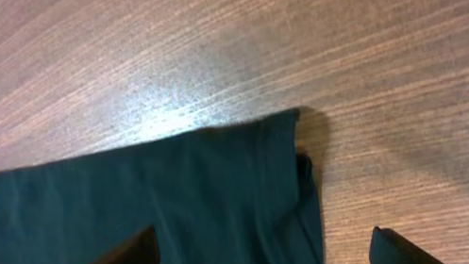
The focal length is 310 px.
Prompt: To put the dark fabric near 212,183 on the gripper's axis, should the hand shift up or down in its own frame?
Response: down

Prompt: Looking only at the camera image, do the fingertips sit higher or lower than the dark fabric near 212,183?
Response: lower

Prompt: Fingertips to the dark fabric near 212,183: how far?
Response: 107 millimetres

